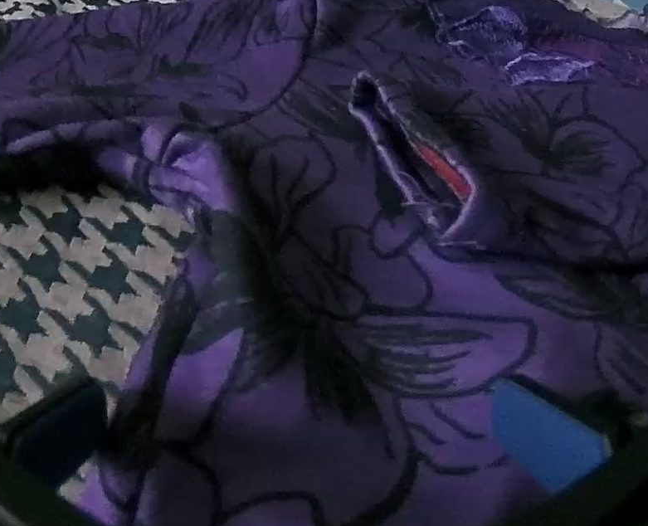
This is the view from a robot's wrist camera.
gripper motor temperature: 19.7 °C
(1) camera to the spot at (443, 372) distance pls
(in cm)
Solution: 17.5 cm
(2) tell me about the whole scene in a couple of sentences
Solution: a rumpled purple fabric with black flower outlines fills most of the view, with a narrow opening that shows a bit of red inside. under it is a cream and dark houndstooth-style patterned cloth. the lighting is pretty dim.
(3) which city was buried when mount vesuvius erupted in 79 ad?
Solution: pompeii was buried, along with nearby towns like herculaneum.
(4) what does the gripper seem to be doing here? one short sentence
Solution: it looks like it's about to handle or fold some clothing.
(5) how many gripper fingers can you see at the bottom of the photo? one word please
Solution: two
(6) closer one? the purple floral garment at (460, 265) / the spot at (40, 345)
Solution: the spot at (40, 345)
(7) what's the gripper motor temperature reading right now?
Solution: 19.7 °c
